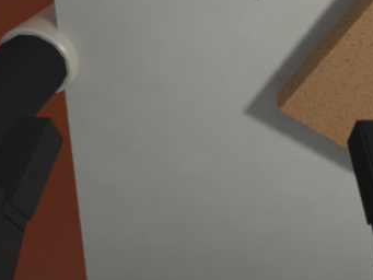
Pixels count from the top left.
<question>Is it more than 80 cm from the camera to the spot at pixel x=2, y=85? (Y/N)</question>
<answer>N</answer>
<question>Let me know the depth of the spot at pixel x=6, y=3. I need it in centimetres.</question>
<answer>approx. 135.2 cm</answer>
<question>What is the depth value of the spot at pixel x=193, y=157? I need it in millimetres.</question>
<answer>approx. 526 mm</answer>
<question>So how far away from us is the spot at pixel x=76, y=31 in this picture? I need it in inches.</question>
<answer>approx. 16.7 in</answer>
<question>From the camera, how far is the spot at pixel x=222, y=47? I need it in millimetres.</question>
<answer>approx. 410 mm</answer>
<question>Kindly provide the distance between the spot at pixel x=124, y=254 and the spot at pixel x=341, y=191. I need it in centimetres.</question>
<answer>approx. 40.8 cm</answer>
